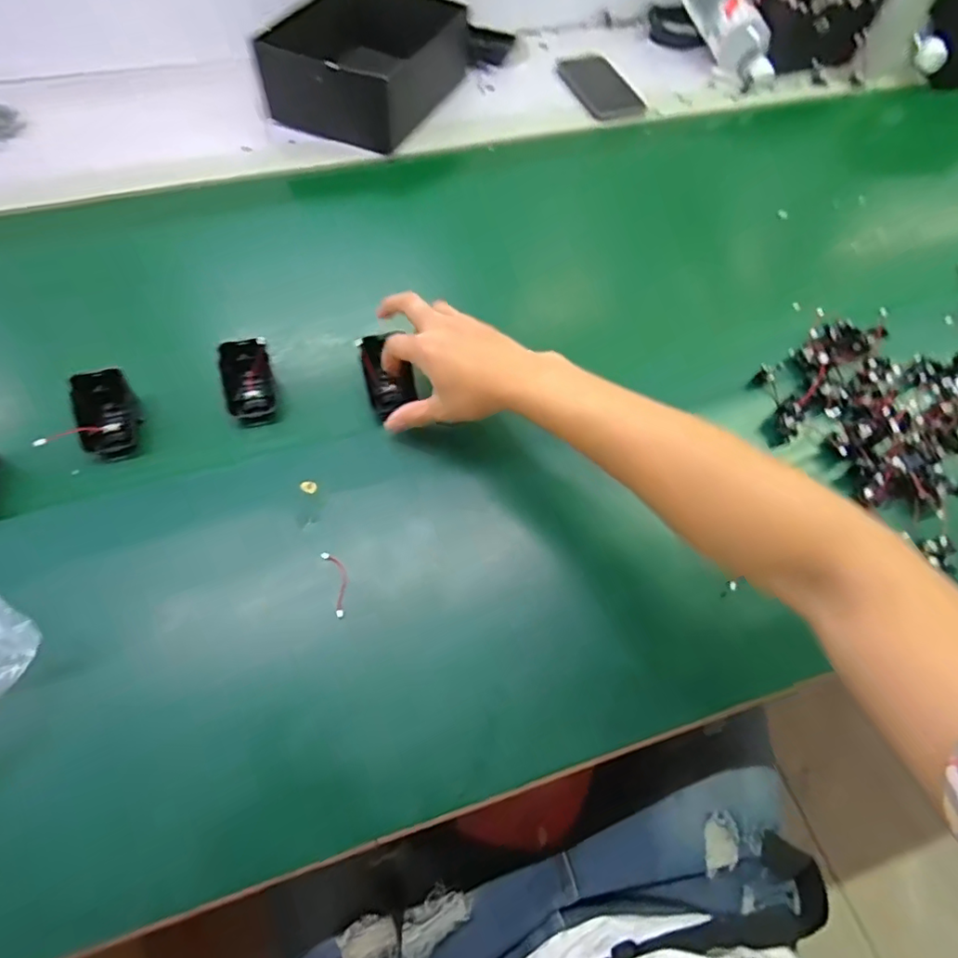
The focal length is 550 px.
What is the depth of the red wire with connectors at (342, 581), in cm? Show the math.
Opposite edges: (325, 551), (342, 619)
Physical size parallel to the image plane ≈ 5.3 cm
Size in the image = sqrt((342 - 325)^2 + (619 - 551)^2) = 70 px
Depth = focal length * physical size / size in the image = 550 * 5.3 / 70 = 41.6 cm
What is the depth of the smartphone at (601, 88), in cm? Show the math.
Opposite edges: (557, 61), (645, 111)
Physical size parallel to the image plane ≈ 14.4 cm
Size in the image = sqrt((645 - 557)^2 + (111 - 61)^2) = 101 px
Depth = focal length * physical size / size in the image = 550 * 14.4 / 101 = 78.4 cm
